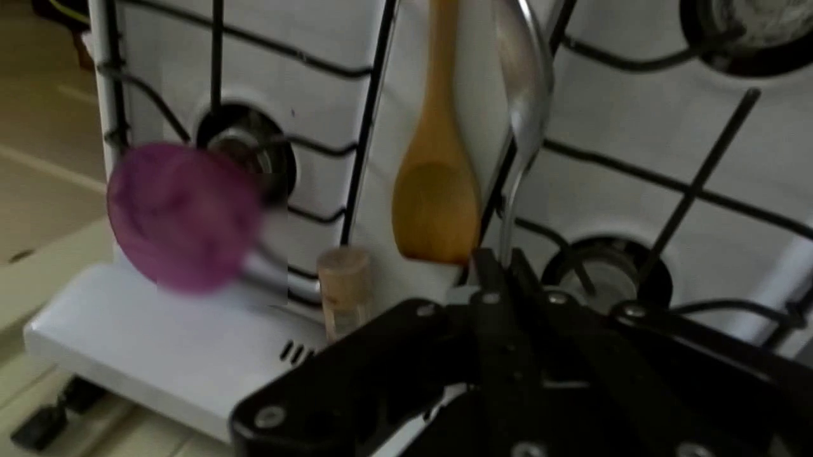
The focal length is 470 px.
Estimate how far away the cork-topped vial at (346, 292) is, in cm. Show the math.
Physical size ~ 4.3 cm
Edge pixels: (321, 296), (372, 289)
Size in pixels = sqrt((372 - 321)**2 + (296 - 289)**2) = 51 px
Distance from the camera = focal length * physical size / size in pixels = 470 * 4.3 / 51 = 39.6 cm
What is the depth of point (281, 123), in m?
0.400
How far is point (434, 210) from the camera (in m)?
0.360
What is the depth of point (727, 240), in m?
0.340
